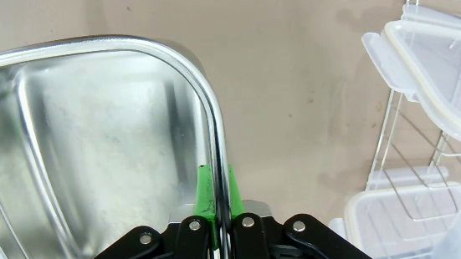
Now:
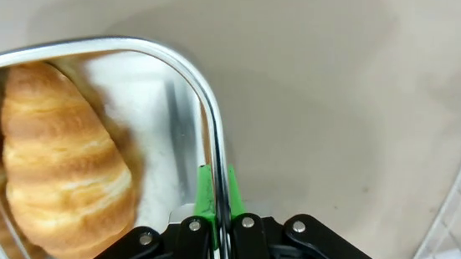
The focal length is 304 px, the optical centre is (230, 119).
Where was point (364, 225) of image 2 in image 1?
[316, 135]
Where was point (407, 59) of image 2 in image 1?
[325, 2]
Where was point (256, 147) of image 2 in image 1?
[226, 67]
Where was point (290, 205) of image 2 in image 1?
[255, 113]
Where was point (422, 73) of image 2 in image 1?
[339, 12]
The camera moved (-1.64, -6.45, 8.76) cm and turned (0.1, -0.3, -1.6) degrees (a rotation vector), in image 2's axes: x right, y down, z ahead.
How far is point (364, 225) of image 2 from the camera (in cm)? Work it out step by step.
Same point in image 1: (316, 135)
Lens distortion: too large to triangulate
Depth ≈ 21.1 cm
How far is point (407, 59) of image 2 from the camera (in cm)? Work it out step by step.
Same point in image 1: (325, 2)
Lens distortion: too large to triangulate
Depth ≈ 15.5 cm
